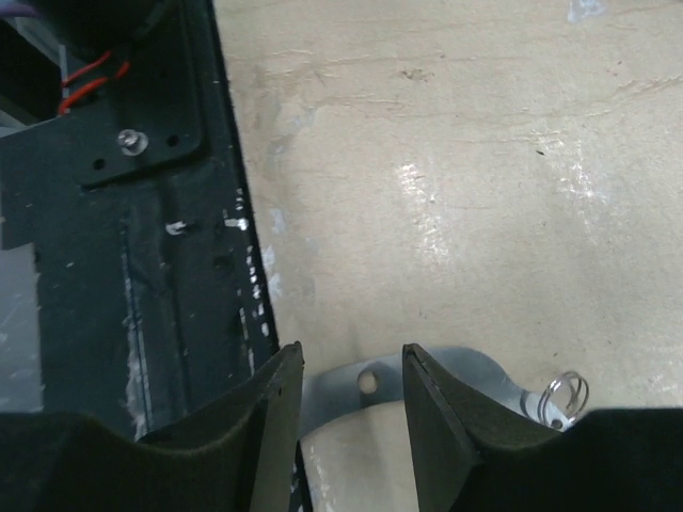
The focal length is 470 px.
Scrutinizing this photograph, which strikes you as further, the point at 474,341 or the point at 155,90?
the point at 155,90

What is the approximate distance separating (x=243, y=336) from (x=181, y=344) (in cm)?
2.9

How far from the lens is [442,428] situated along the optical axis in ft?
0.256

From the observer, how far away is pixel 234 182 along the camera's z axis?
0.229 metres

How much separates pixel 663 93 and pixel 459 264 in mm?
120

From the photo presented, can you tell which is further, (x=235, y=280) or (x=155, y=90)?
(x=155, y=90)

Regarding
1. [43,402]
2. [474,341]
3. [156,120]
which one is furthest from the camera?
[156,120]

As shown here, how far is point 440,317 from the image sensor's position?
196 mm

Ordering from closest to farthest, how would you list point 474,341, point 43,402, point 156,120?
point 474,341
point 43,402
point 156,120

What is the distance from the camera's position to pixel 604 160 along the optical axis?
19.8cm

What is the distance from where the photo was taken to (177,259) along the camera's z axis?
8.77 inches

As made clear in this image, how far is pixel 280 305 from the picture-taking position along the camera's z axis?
21.1cm

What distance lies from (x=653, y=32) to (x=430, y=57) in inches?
4.04

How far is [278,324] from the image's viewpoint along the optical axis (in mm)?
209

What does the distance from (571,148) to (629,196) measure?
0.032 metres

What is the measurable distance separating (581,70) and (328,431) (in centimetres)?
19.9

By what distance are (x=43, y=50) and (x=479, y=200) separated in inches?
10.14

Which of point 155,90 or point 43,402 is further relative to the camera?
point 155,90

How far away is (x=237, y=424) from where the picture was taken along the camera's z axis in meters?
0.080

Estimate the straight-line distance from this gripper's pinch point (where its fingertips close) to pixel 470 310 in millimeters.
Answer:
68

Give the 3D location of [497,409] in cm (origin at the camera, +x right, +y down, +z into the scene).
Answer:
(3.0, 2.9, 8.7)

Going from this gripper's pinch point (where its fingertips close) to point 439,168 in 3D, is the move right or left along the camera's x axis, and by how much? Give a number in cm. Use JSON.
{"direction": "right", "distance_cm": 4.1}

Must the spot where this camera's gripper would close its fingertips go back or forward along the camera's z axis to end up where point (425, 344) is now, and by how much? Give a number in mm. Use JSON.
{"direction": "forward", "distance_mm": 46}

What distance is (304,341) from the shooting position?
0.672ft

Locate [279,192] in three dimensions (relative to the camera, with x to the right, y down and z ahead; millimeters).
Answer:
(-30, -31, 226)

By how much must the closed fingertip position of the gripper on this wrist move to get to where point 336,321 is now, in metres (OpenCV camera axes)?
(-0.006, 0.001, 0.056)

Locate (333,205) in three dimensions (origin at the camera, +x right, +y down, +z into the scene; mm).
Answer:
(-4, -24, 219)
